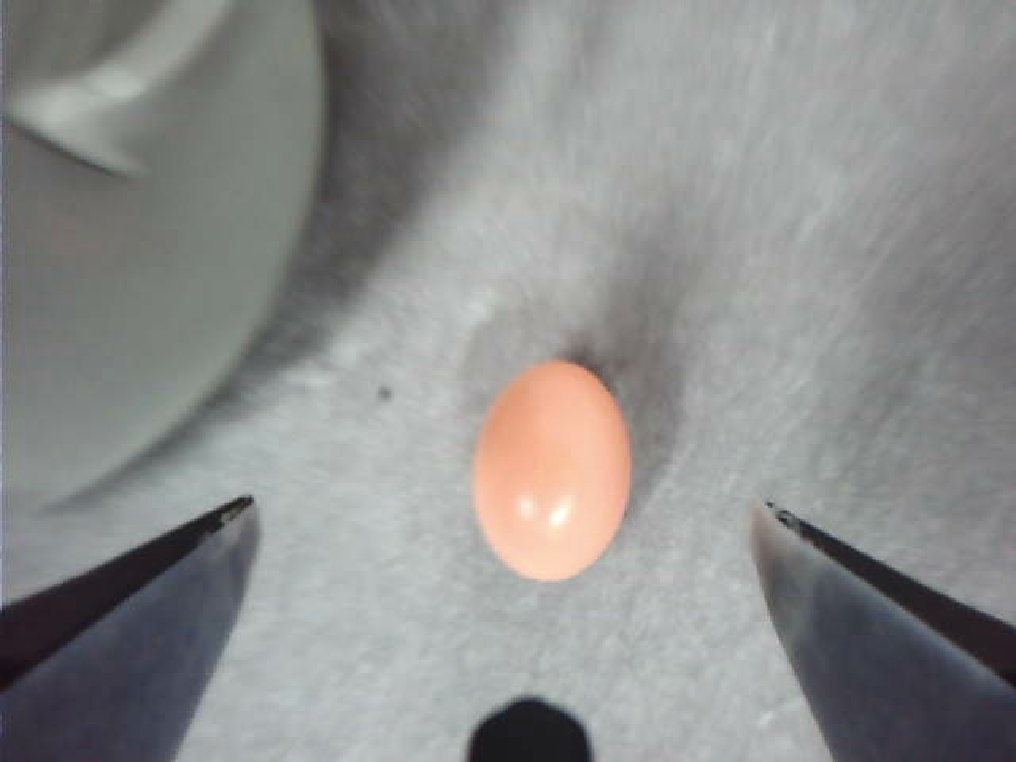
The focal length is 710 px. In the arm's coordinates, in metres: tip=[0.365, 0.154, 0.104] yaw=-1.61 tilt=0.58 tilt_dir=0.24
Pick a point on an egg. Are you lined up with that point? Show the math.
Egg: pixel (553, 470)
Where the gripper would land: (551, 516)
Gap right in the picture ≈ 0.001 m
Gap up in the picture ≈ 0.011 m
Picture right, in the arm's axes = (cos(yaw), sin(yaw)) = (cos(-1.61), sin(-1.61)) = (-0.039, -0.999)
Picture up, in the arm's axes = (-sin(yaw), cos(yaw)) = (0.999, -0.039)
Move = gap right × picture right + gap up × picture up = 0.001 × (-0.039, -0.999) + 0.011 × (0.999, -0.039) = (0.011, -0.001) m
Target = tip + move = (0.365, 0.154) + (0.011, -0.001) = (0.376, 0.153) m
Length of the move = √(0.011² + (-0.001)²) = 0.011 m
Lined up (within 0.02 m)? 0.011 < 0.02, so yes
